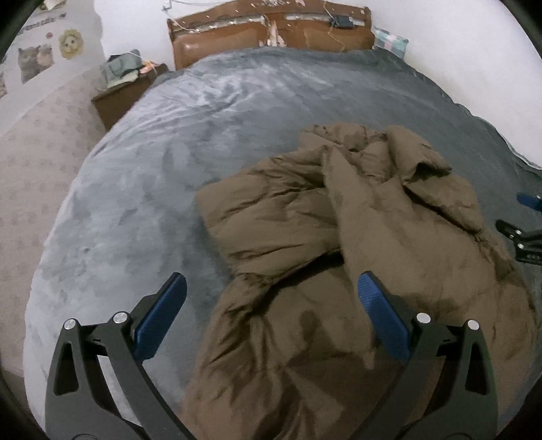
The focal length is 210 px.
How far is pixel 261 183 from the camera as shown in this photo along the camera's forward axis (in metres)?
0.270

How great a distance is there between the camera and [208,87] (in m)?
0.792

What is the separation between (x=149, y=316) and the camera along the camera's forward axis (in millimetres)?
68

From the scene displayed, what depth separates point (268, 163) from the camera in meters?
0.280

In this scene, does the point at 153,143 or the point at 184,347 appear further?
the point at 153,143

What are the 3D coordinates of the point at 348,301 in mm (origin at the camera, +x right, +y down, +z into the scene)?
(87, 96, 212)

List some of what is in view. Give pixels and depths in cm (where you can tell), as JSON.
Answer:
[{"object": "bed", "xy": [169, 162], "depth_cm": 42.3}, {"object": "brown coat", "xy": [356, 237]}]

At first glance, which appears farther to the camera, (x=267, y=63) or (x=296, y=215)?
(x=267, y=63)

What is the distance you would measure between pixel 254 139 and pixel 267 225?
11.81 inches

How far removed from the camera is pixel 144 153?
1.513ft

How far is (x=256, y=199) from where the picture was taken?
262 mm

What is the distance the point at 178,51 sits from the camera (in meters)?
1.162

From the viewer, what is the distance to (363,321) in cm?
19.2

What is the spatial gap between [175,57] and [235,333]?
1902 mm

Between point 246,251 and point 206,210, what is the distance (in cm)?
9.4

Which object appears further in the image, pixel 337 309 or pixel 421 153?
pixel 421 153

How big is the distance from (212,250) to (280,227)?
0.366 feet

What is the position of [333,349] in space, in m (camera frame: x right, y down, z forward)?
(0.065, 0.139, 0.179)
